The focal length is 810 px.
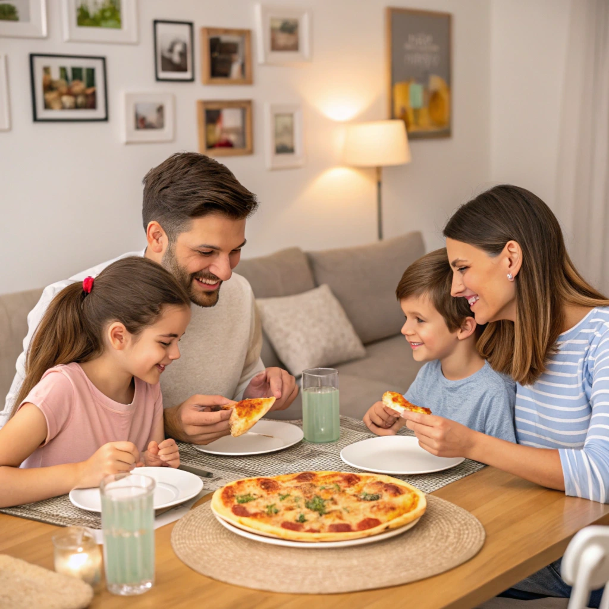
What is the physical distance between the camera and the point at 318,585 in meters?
1.18

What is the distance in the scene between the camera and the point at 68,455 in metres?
1.72

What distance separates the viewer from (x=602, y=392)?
1.64 meters

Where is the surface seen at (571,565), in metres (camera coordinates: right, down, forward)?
(0.41, 0.40, 1.25)

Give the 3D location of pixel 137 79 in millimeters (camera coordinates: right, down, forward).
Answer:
(-821, -1103, 3963)

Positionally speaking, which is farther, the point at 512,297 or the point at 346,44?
the point at 346,44

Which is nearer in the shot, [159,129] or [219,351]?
[219,351]

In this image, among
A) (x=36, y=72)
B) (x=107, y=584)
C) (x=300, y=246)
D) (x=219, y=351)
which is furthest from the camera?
(x=300, y=246)

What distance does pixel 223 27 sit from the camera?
14.2 ft

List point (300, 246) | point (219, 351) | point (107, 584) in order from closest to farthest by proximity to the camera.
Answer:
point (107, 584), point (219, 351), point (300, 246)

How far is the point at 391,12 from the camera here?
525 cm

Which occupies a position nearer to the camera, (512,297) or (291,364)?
(512,297)

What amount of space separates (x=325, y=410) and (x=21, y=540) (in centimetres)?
77

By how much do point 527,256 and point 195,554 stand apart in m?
0.98

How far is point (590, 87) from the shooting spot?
5438 mm

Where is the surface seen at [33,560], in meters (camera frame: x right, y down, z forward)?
(-0.44, 0.41, 1.30)

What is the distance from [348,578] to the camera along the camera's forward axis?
3.93 ft

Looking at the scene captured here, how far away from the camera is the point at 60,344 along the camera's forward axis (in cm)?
179

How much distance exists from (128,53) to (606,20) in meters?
3.23

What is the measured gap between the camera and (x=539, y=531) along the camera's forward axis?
1.38 m

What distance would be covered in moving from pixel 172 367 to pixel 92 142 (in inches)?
76.9

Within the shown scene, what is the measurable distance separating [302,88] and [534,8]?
2.15 metres

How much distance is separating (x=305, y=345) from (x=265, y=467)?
2.24 m
